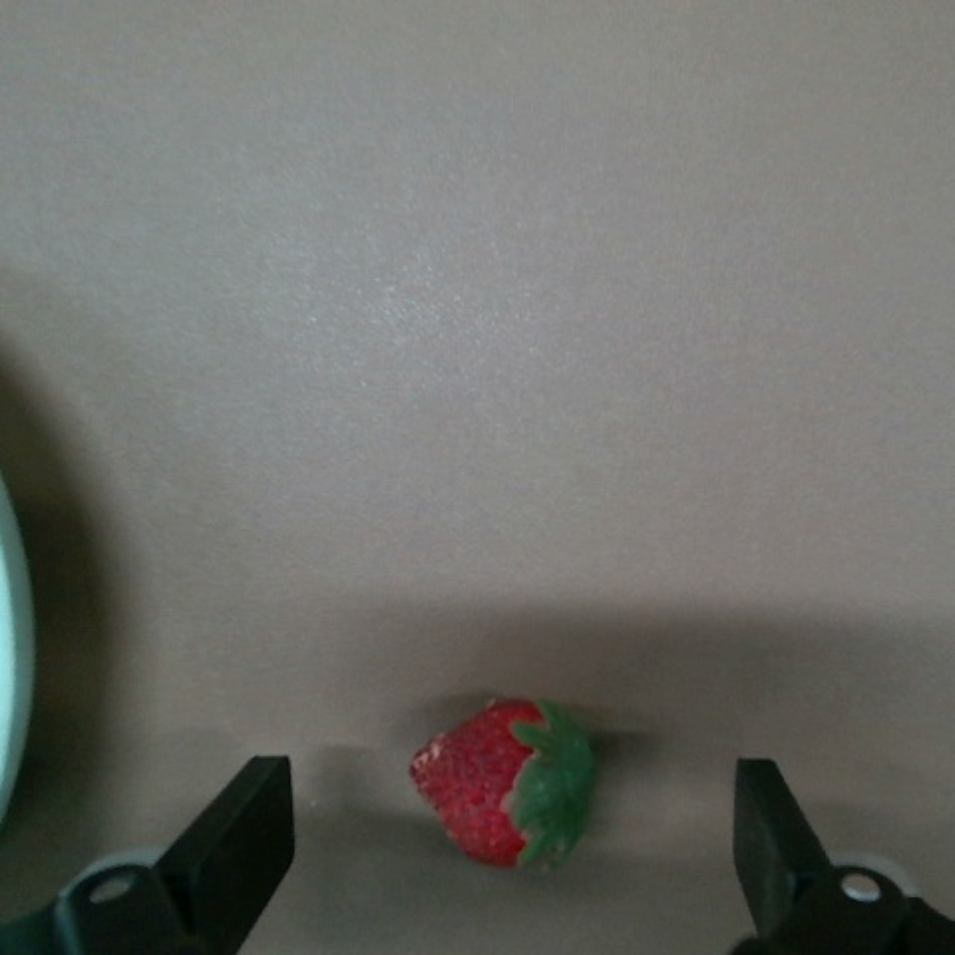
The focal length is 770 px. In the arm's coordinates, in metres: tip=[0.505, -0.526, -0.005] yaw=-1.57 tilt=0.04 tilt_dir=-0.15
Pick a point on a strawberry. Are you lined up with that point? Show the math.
Strawberry: at (506, 782)
Where the gripper would land: (514, 777)
Offset right in the image ≈ 0.000 m
Offset up in the image ≈ 0.009 m
Image right, in the arm's axes = (cos(yaw), sin(yaw)) = (cos(-1.57), sin(-1.57)) = (0.001, -1.000)
Image up, in the arm's axes = (-sin(yaw), cos(yaw)) = (1.000, 0.001)
Move = offset right × image right + offset up × image up = 0.000 × (0.001, -1.000) + 0.009 × (1.000, 0.001) = (0.009, 0.000) m
Target = tip + move = (0.505, -0.526) + (0.009, 0.000) = (0.514, -0.526) m
Distance to move = √(0.009² + 0.000²) = 0.009 m
Lined up (within 0.02 m)? 0.009 < 0.02, so yes
